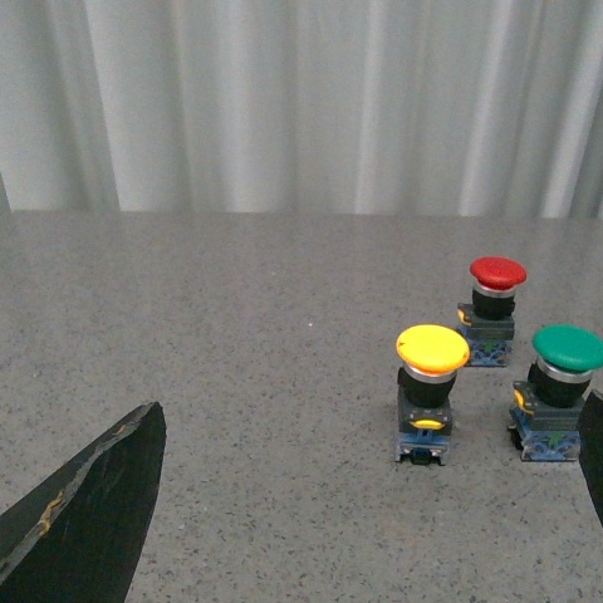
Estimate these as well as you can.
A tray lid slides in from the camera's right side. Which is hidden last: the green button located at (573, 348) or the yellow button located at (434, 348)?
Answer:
the yellow button
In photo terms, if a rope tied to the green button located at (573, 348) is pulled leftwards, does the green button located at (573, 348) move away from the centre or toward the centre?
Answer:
toward the centre
